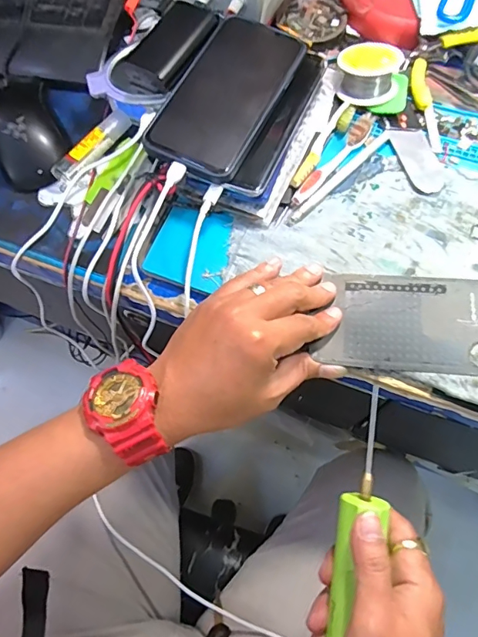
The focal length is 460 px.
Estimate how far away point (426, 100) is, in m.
0.408
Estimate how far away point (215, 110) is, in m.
0.371
